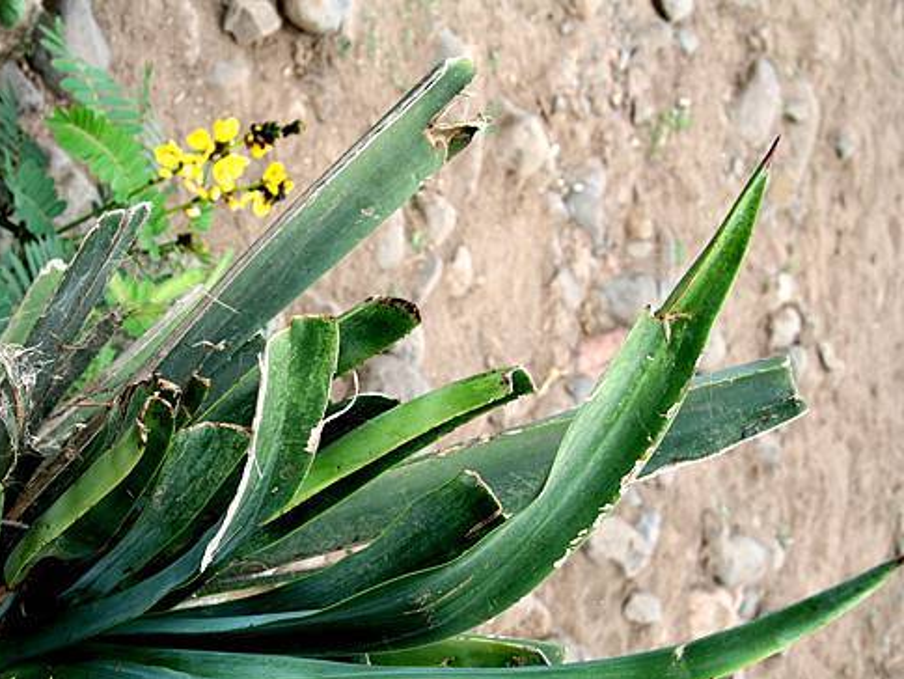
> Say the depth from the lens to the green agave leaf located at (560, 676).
137.0 cm.
